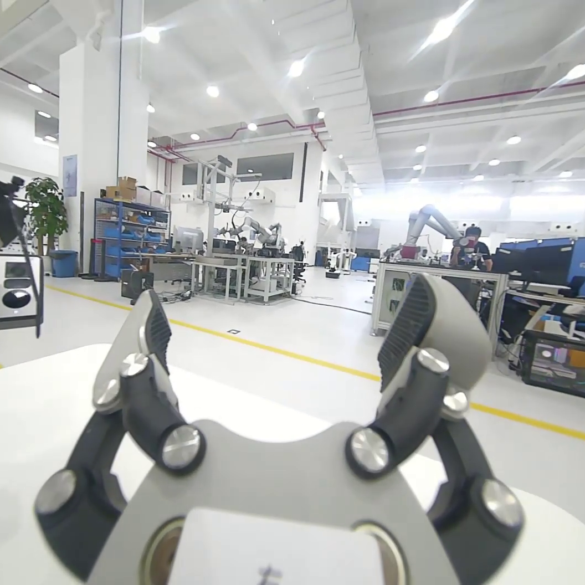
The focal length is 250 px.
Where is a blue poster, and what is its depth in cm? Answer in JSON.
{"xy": [68, 161], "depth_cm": 434.7}
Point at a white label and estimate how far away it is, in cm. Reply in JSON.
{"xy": [223, 547], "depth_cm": 4.2}
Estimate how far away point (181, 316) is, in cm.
313.2
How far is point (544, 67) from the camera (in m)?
3.940
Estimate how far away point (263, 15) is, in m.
3.537
